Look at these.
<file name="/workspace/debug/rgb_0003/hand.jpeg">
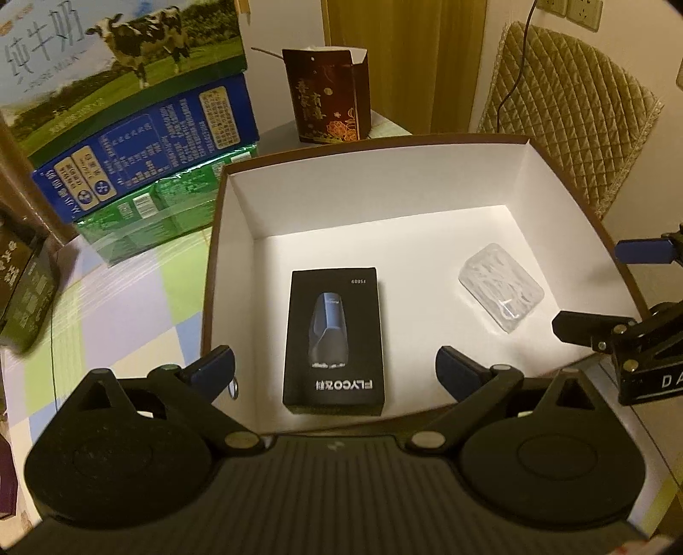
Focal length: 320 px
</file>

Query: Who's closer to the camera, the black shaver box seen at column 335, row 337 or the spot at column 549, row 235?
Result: black shaver box seen at column 335, row 337
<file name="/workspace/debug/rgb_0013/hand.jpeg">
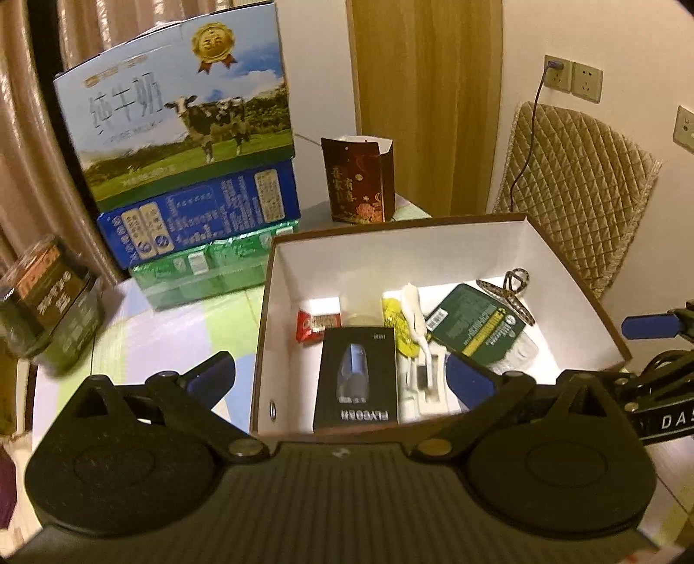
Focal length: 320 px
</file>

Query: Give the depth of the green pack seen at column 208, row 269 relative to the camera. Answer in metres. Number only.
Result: 0.439
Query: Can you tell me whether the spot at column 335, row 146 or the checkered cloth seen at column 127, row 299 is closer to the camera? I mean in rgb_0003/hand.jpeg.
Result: spot at column 335, row 146
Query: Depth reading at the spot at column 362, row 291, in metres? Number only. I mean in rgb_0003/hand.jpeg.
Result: 0.283
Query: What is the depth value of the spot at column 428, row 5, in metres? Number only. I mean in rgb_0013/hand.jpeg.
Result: 0.524
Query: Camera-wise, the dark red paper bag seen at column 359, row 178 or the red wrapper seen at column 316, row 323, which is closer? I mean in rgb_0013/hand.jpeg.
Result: red wrapper
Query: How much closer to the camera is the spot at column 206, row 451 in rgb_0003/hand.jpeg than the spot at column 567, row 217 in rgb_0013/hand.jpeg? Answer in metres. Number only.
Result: 0.627
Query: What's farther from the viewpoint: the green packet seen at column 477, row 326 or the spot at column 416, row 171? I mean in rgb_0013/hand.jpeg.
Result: spot at column 416, row 171
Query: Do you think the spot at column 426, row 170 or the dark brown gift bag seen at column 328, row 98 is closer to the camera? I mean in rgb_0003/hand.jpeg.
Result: spot at column 426, row 170
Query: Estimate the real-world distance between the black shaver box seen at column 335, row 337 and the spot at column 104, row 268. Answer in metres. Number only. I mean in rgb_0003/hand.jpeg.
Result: 0.367
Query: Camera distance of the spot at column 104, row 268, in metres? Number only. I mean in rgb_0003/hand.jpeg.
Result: 0.380
